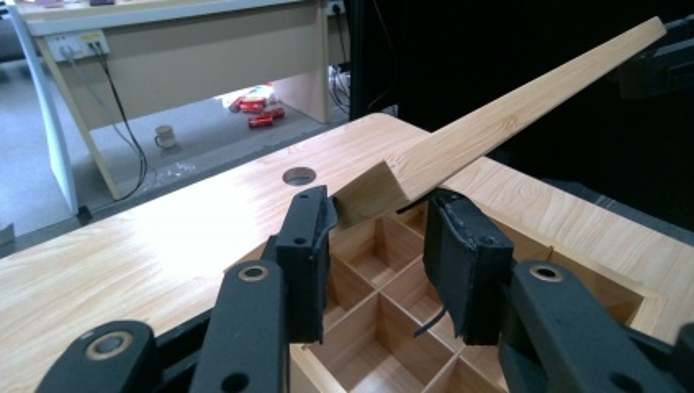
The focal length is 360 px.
The range from the camera to the lid at column 508, row 123 is 11 cm.
Of the surface at column 264, row 305 and the surface at column 609, row 184, the one farther from the camera is the surface at column 609, row 184.
When the surface at column 470, row 225 and the surface at column 341, row 370 are compared by camera distance, the farther is the surface at column 341, row 370.
The depth of the surface at column 179, row 128 is 211 cm.
A string stretched from the lid at column 508, row 123 to the surface at column 470, row 225 would measure 5 cm.
Of the surface at column 15, row 118 and the surface at column 118, row 166, the one farther from the camera is the surface at column 15, row 118.
